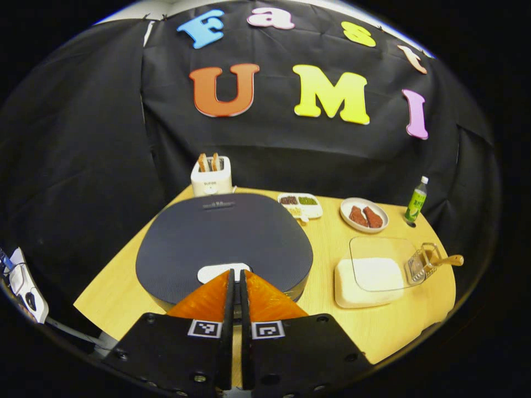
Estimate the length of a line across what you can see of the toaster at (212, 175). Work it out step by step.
True span ≈ 12.1 cm
Edges: (190, 178), (231, 174)
Apparent span = √((231 − 190)² + (178 − 174)²) = 41 px
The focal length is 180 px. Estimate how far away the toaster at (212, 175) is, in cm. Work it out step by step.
Distance from the camera = focal length × true span / apparent span = 180 × 12.1 / 41 = 53.1 cm
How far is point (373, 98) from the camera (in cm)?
50.4
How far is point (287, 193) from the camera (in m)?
0.705
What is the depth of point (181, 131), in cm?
74.2
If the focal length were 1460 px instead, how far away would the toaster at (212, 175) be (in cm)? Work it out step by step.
Distance from the camera = focal length × true span / apparent span = 1460 × 12.1 / 41 = 430.9 cm
